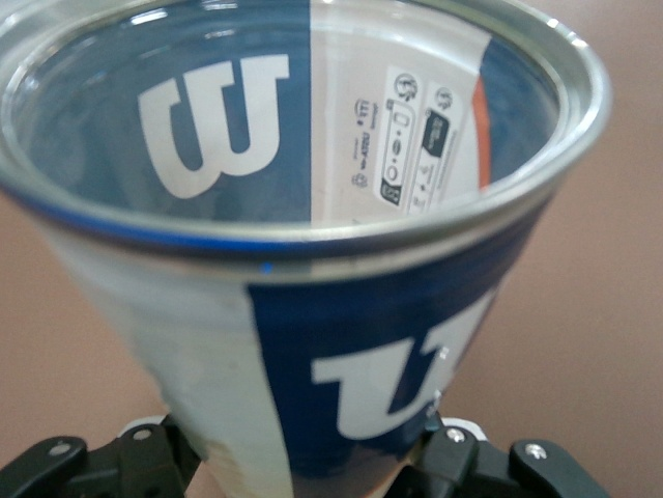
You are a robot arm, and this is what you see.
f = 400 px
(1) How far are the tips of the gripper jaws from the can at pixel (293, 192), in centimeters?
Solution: 9 centimeters in a straight line.
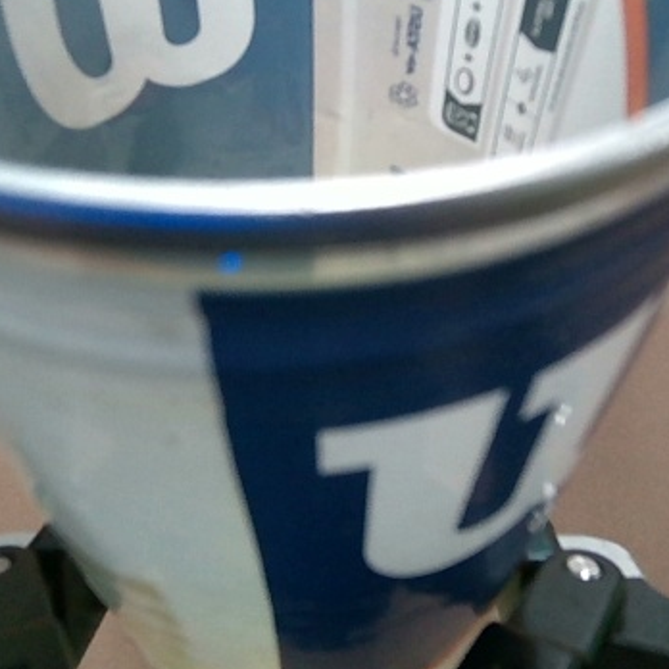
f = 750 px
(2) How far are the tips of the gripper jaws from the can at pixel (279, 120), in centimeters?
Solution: 9 centimeters in a straight line.
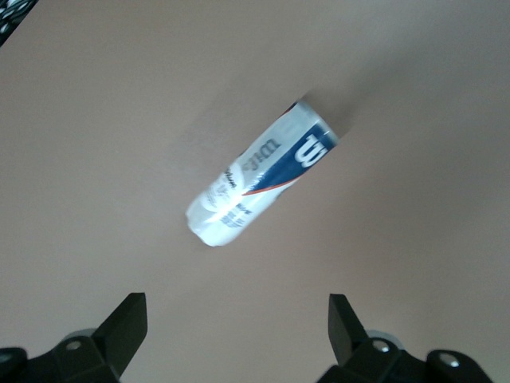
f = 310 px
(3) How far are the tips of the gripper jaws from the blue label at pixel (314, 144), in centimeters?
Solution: 24 centimeters in a straight line.
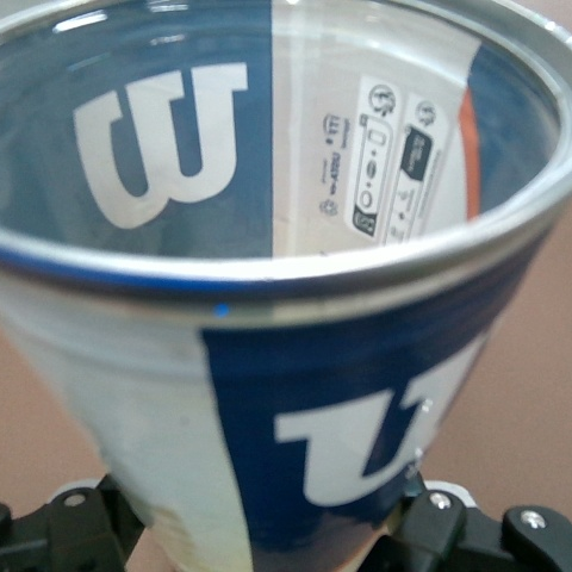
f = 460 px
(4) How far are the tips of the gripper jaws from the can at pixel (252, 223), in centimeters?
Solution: 9 centimeters in a straight line.
